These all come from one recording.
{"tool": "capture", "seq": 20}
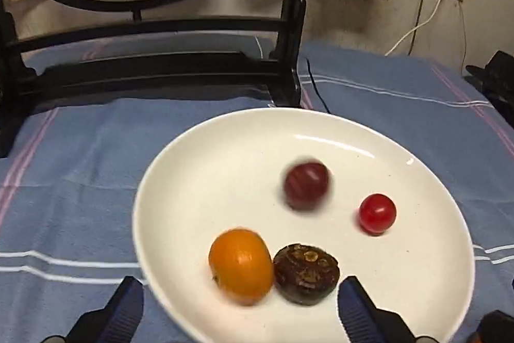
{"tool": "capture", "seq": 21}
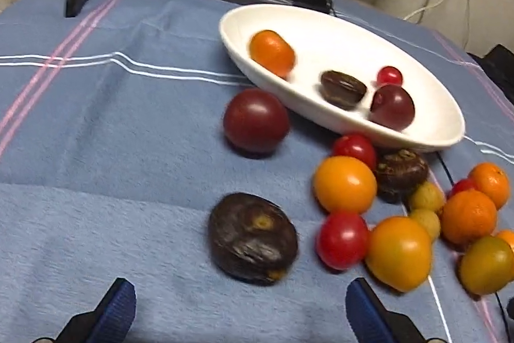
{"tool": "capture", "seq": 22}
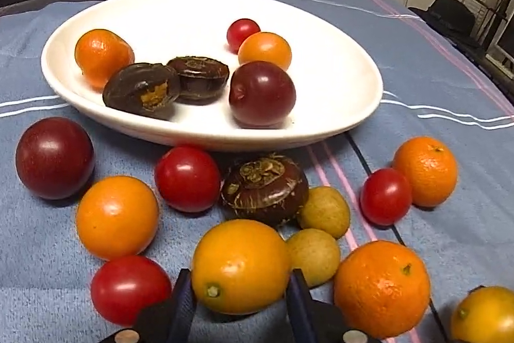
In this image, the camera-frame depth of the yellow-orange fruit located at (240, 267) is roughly 10.1 centimetres.
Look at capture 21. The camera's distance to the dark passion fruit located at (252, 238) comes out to 13.8 centimetres.
